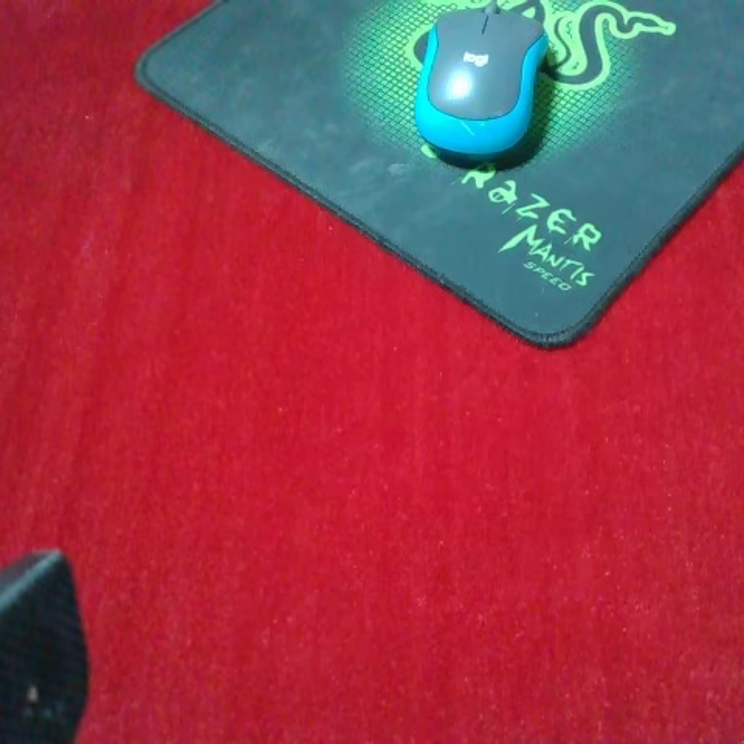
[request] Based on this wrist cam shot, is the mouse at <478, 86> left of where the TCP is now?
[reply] no
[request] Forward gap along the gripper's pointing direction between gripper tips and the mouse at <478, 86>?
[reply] around 0.340 m
